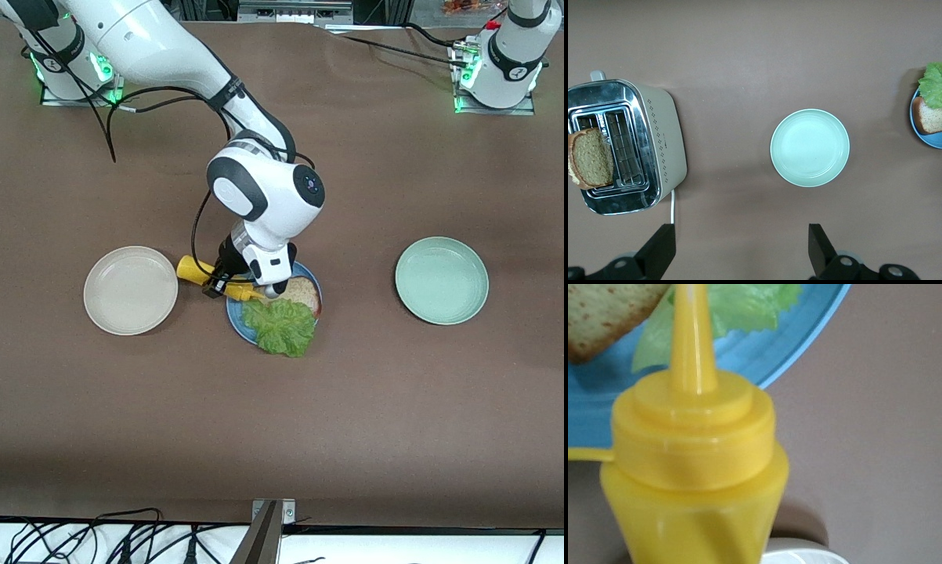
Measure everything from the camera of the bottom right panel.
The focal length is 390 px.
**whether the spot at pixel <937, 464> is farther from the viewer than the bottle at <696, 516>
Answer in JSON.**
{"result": true}

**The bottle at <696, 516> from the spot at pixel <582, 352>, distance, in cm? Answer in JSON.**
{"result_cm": 9.0}

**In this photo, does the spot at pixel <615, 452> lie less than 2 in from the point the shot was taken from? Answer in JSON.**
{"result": false}

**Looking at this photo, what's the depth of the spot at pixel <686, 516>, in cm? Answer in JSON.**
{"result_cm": 7.9}

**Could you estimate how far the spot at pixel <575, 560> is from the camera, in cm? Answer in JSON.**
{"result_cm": 22.1}

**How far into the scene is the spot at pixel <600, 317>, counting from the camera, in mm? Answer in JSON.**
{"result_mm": 132}

